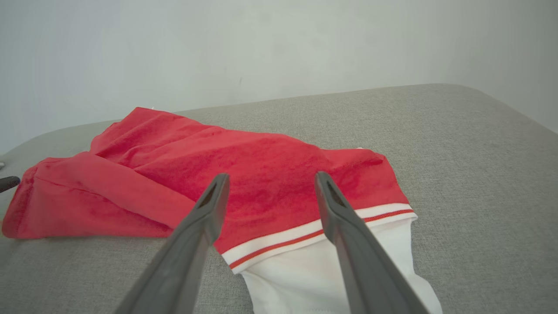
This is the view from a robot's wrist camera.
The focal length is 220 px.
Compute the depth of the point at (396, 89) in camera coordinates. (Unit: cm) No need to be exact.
Looks like 41 cm.
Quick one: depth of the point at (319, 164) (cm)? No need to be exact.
The point at (319, 164) sits about 19 cm away.
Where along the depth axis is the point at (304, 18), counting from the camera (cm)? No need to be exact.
About 50 cm.
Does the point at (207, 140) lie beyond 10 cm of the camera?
Yes
